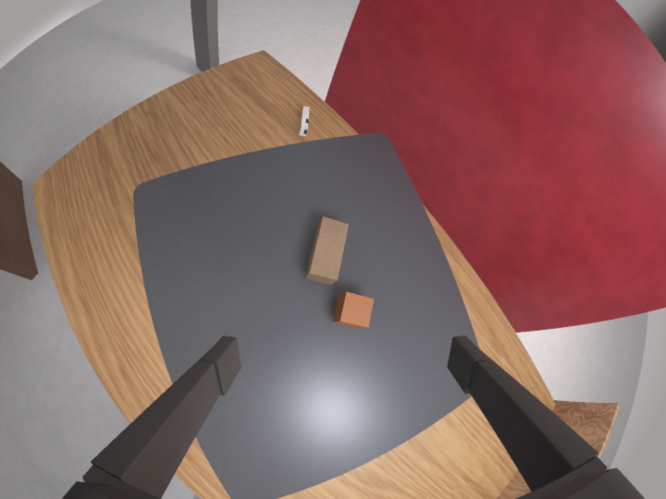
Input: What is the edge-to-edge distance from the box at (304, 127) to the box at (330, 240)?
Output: 165 mm
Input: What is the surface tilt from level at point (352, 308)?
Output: 0°
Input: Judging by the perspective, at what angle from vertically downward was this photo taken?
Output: 22°
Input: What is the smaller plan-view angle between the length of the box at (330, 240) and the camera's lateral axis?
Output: 78°
